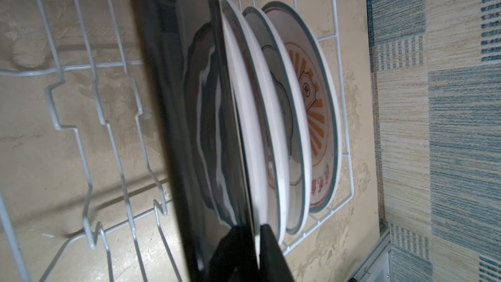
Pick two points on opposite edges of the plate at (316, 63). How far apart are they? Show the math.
Physical size ≈ 12.8 cm
Edges: (289, 5), (333, 196)
Size in the image = √((333 - 289)² + (196 - 5)²) = 196 px
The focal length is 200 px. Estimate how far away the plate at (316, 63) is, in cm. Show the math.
Distance from the camera = focal length · physical size / size in the image = 200 · 12.8 / 196 = 13.1 cm
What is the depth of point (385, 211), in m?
0.631
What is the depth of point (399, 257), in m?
0.628
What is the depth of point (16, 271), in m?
0.182
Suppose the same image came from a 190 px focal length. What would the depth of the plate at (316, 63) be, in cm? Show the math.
Distance from the camera = focal length · physical size / size in the image = 190 · 12.8 / 196 = 12.4 cm
